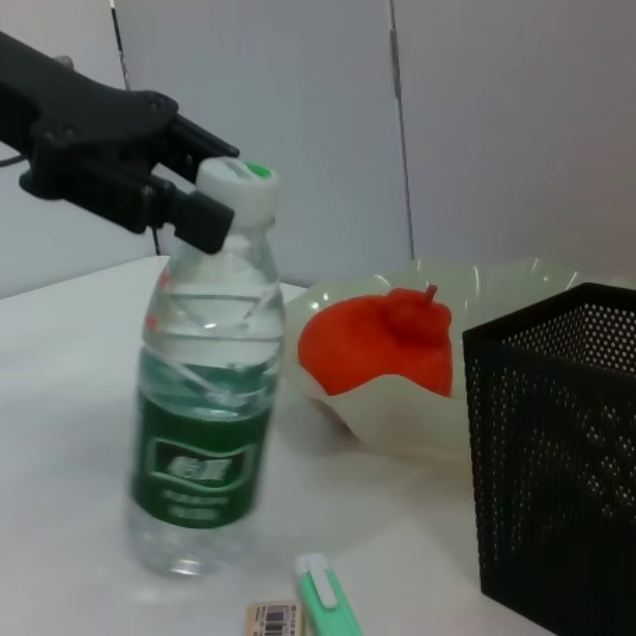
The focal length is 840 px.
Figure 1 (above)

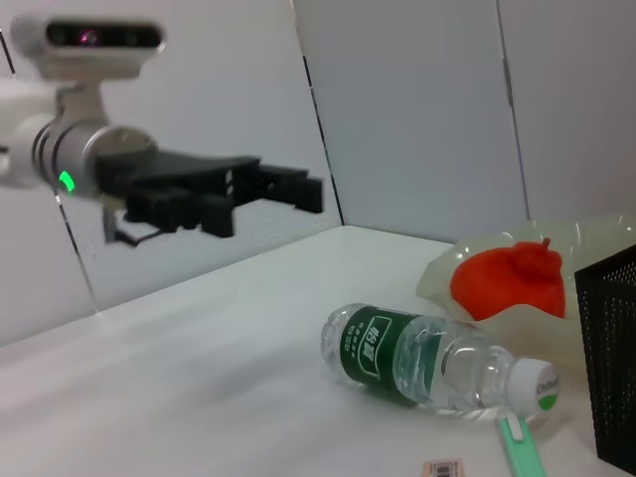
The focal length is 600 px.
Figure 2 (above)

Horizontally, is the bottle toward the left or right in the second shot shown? right
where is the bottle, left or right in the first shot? left
